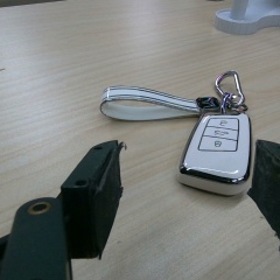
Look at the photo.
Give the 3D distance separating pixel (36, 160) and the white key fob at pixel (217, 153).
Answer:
approx. 11.2 cm
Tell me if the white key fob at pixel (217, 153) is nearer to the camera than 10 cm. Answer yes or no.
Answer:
no
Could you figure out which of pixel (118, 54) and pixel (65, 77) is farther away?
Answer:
pixel (118, 54)
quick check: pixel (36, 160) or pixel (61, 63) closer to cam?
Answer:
pixel (36, 160)
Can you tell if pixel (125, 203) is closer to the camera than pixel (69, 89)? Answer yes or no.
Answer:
yes
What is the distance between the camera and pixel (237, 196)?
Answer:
approx. 14.2 cm
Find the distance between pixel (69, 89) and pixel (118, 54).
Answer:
approx. 8.0 cm
